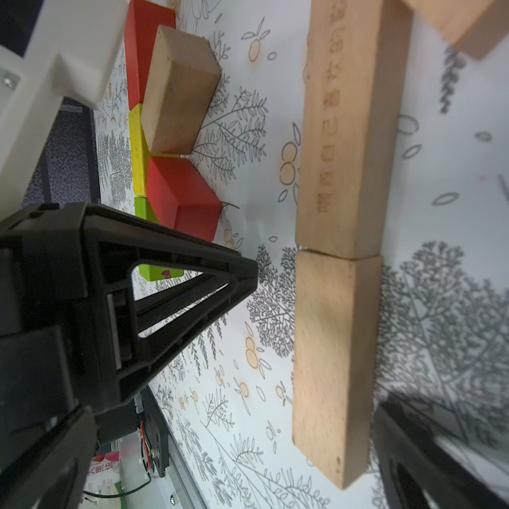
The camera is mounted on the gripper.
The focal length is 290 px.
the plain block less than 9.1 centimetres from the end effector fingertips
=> yes
